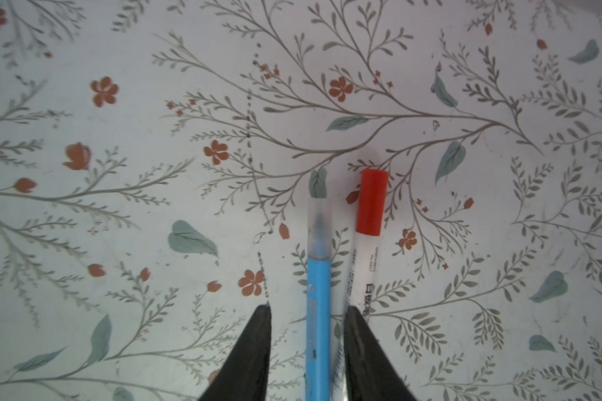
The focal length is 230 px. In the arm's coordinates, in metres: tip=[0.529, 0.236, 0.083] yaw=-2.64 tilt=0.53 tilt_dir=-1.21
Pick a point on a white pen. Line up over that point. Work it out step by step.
White pen: pixel (364, 269)
Spot straight below the gripper: (297, 273)
Gap right in the image ≈ 0.040 m
Gap up in the image ≈ 0.006 m
Image right, in the arm's axes = (cos(yaw), sin(yaw)) = (cos(-2.64), sin(-2.64)) = (-0.877, -0.481)
Image up, in the arm's axes = (-sin(yaw), cos(yaw)) = (0.481, -0.877)
Move = gap right * image right + gap up * image up = 0.040 * (-0.877, -0.481) + 0.006 * (0.481, -0.877) = (-0.032, -0.025) m
Goal = tip + move = (0.529, 0.236) + (-0.032, -0.025) = (0.497, 0.211) m
Distance to move = sqrt((-0.032)^2 + (-0.025)^2) = 0.041 m
Already lined up (within 0.02 m)? 0.041 >= 0.02, so no
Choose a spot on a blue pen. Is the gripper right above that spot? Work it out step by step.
Blue pen: pixel (317, 309)
Spot straight below the gripper: (297, 273)
Gap right in the image ≈ 0.011 m
Gap up in the image ≈ -0.017 m
Image right, in the arm's axes = (cos(yaw), sin(yaw)) = (cos(-2.64), sin(-2.64)) = (-0.877, -0.481)
Image up, in the arm's axes = (-sin(yaw), cos(yaw)) = (0.481, -0.877)
Move = gap right * image right + gap up * image up = 0.011 * (-0.877, -0.481) + (-0.017) * (0.481, -0.877) = (-0.018, 0.010) m
Goal = tip + move = (0.529, 0.236) + (-0.018, 0.010) = (0.511, 0.246) m
Distance to move = sqrt((-0.018)^2 + 0.010^2) = 0.021 m
Lined up (within 0.02 m)? 0.021 >= 0.02, so no
